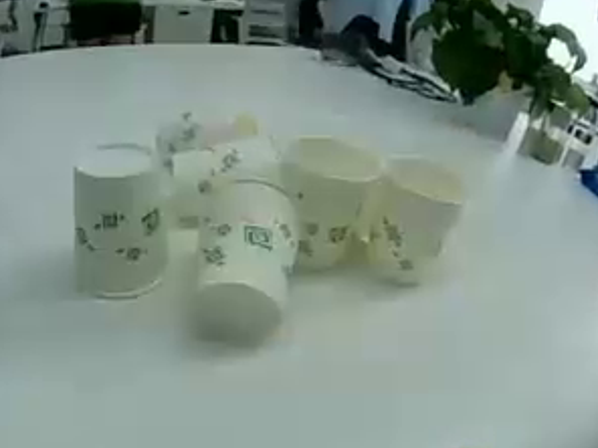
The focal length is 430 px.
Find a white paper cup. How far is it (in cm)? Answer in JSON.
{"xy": [247, 239], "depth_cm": 24.4}
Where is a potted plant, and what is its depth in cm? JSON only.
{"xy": [489, 47], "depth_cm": 64.8}
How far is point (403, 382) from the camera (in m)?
0.25
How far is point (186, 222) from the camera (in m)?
0.34
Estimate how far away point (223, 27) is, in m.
2.65
